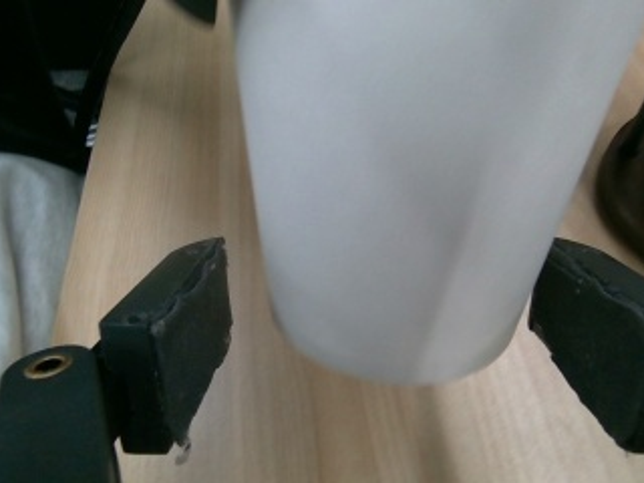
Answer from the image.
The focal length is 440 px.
Q: In this picture, how far from the camera is the spot at <590, 91>? Give it in centimetres.
A: 6.3
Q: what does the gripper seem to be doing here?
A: grasping a white cup
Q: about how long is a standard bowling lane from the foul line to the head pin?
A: it's about 60 feet, or roughly 18 meters.
Q: quick check: the spot at <308, 320> or the cup near <413, 182> closer to cam?
A: cup near <413, 182>
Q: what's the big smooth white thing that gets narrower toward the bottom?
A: a white cup
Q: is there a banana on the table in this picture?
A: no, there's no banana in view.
Q: What distance is the spot at <178, 353> from the camera at? Give it in centimetres.
A: 7.2
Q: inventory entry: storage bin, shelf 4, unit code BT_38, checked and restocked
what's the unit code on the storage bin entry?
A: BT_38
